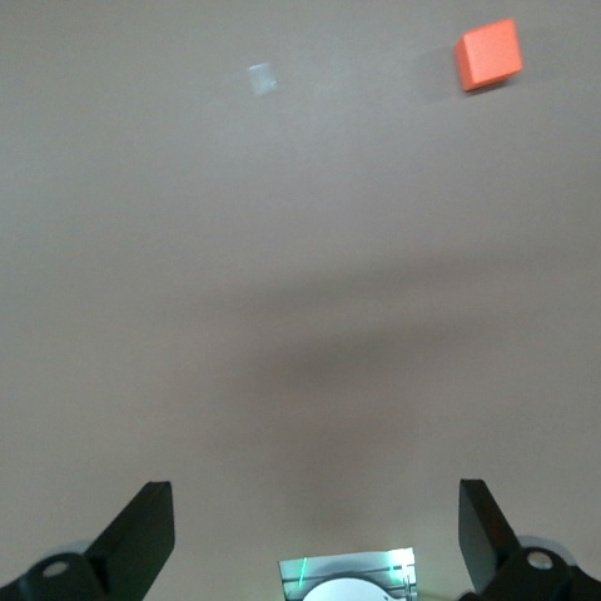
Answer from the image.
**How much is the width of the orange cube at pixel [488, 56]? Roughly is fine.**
Just about 0.06 m.

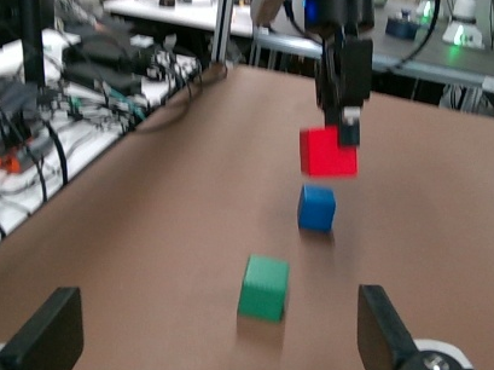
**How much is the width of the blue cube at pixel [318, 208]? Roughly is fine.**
Just about 0.06 m.

